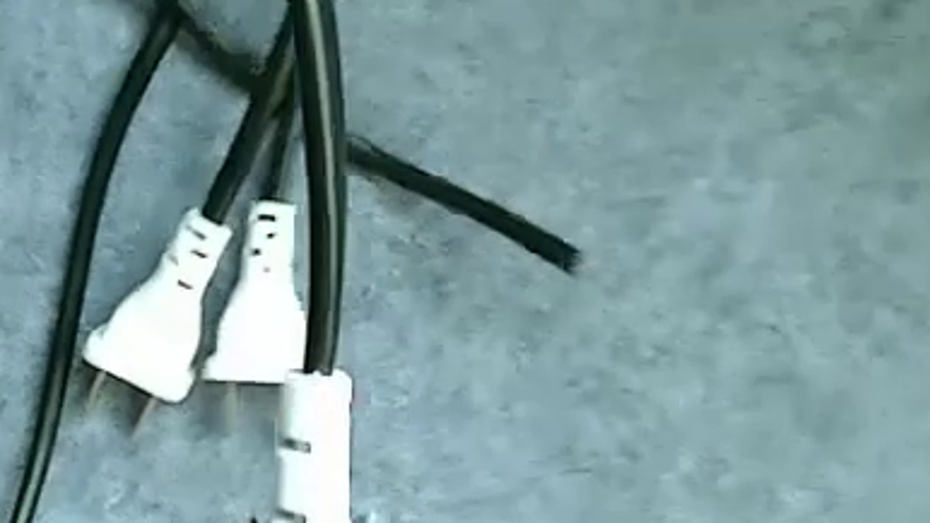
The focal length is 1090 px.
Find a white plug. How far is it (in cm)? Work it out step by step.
Location: (261, 341)
Endpoints: (247, 382), (295, 223)
Apparent size = sqrt((295 - 247)^2 + (382 - 223)^2) = 166 px
Actual size ≈ 3.6 cm
Depth = focal length * actual size / apparent size = 1090 * 3.6 / 166 = 23.6 cm
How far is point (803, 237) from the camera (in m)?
0.25
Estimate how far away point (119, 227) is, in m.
0.24
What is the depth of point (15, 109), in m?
0.23
